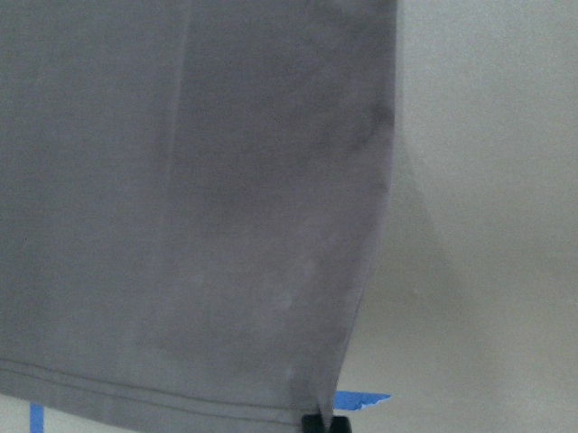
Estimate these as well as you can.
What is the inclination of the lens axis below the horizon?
~78 degrees.

